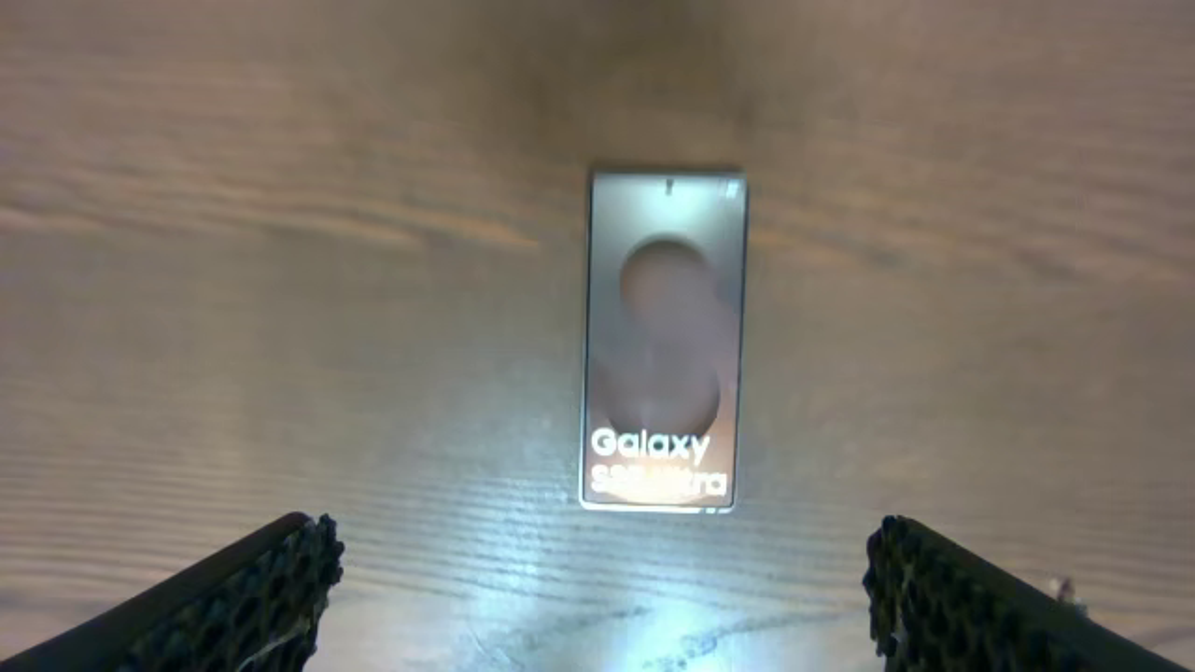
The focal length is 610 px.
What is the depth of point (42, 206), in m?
0.293
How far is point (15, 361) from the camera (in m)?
0.297
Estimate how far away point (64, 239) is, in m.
0.294
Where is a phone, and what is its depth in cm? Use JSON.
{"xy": [665, 215], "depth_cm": 29.9}
